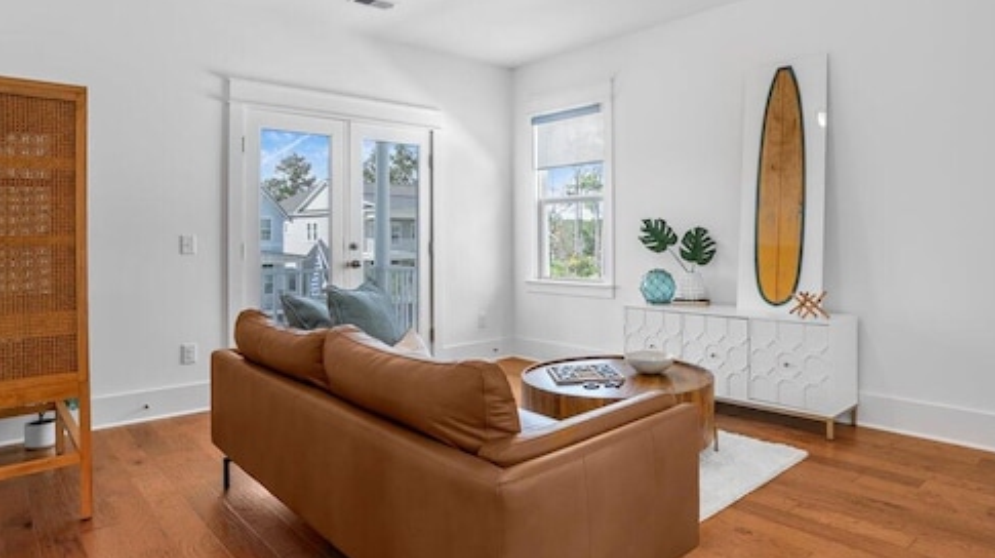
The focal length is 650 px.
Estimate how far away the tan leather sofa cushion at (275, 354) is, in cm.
230.5
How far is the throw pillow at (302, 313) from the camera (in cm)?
301.4
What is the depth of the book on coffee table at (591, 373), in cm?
321.3
